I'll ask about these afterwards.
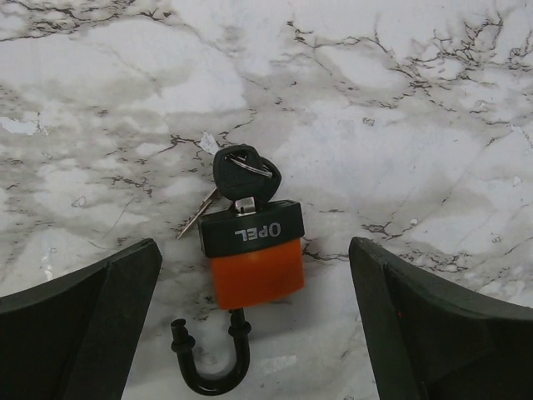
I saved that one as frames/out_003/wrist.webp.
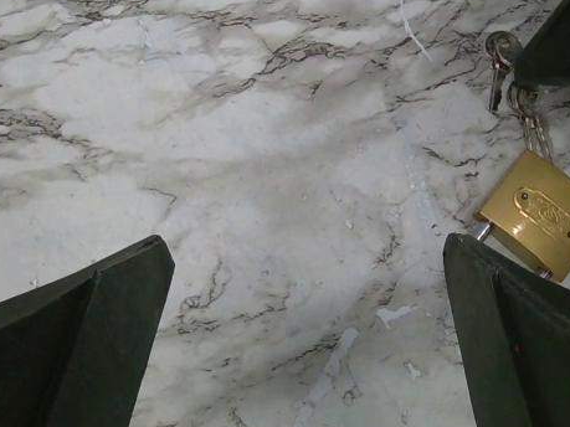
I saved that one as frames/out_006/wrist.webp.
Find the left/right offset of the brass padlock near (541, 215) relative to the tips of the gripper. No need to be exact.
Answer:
right by 4 in
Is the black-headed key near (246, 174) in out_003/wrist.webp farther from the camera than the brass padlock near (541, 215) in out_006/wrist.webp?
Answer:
no
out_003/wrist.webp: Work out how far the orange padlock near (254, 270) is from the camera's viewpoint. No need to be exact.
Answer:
6 in
